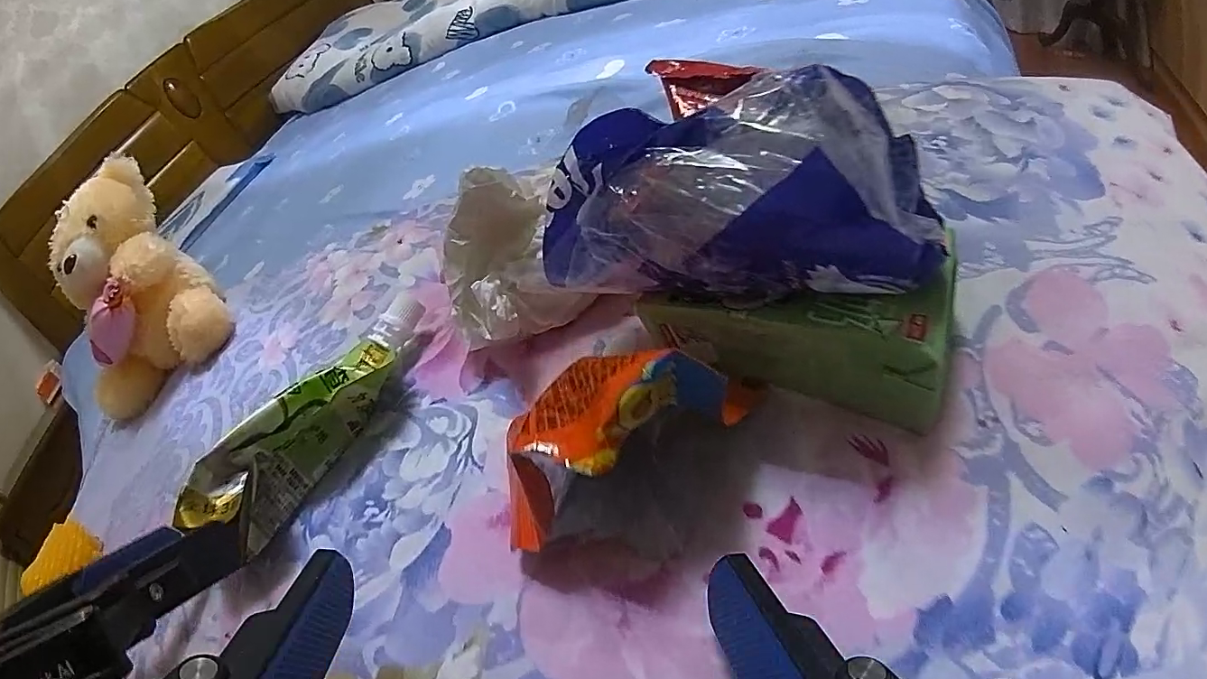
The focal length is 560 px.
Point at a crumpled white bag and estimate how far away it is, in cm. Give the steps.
Location: (496, 260)
Edge pixels: (475, 168), (536, 334)
Span in the image = √((536 - 475)² + (334 - 168)²) = 177 px
True span ≈ 6.3 cm
Depth = focal length · true span / span in the image = 560 · 6.3 / 177 = 19.9 cm
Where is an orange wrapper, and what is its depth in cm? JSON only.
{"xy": [605, 441], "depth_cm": 10.8}
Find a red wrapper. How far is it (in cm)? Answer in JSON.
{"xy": [695, 79], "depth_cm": 17.3}
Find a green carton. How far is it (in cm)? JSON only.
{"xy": [830, 341], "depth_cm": 11.8}
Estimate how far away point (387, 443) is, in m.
0.223
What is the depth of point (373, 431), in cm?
23.3
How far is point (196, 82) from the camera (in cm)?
144.7
